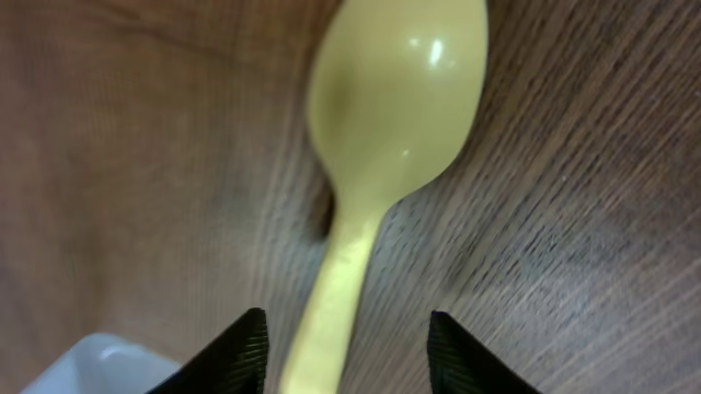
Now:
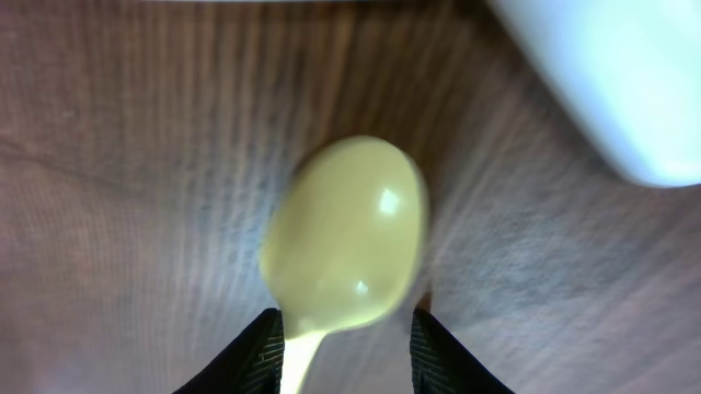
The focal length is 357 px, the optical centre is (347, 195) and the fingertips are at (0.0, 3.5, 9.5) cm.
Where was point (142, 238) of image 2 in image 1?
[245, 121]
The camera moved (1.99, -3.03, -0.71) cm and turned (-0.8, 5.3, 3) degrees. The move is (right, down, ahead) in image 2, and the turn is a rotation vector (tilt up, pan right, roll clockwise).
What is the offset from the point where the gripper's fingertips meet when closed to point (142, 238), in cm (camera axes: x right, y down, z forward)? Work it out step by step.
Match in image 1: (245, 121)
Lens distortion: small
Without the rotation = (245, 121) rotated by (0.8, -5.3, -3) degrees = (204, 120)
Disparity in y = 120 - 238 = -118 px
Pixels from centre = 120 - 195 = -75 px
Depth = (focal length * move down - pixels from centre * move ahead) / disparity = (357 * (-3.03) - (-75) * (-0.71)) / (-118) = (-1081.71 - 53.25) / (-118) = -1134.96 / (-118) = 9.6 cm
Right of the camera = (x - centre x) * depth / focal length = (142 - 347) * 9.6 / 357 = -5.5 cm
Down from the camera = (y - centre y) * depth / focal length = (238 - 195) * 9.6 / 357 = 1.2 cm
From the fingertips = (right, down, depth) - fingertips = (-5.5, 1.2, 9.6) - (0.0, 3.5, 9.5) = (-5.5, -2.3, 0.1) cm
Would the fingertips close on that exact spot? no
